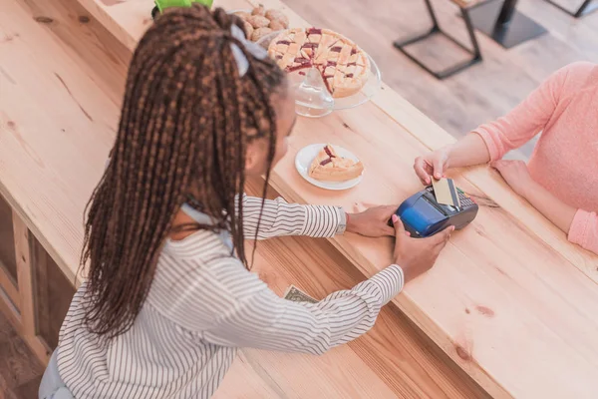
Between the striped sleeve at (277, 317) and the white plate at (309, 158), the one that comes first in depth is the striped sleeve.
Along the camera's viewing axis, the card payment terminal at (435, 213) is 226 cm out.
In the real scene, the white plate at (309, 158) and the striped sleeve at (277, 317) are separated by 61 cm, point to point.
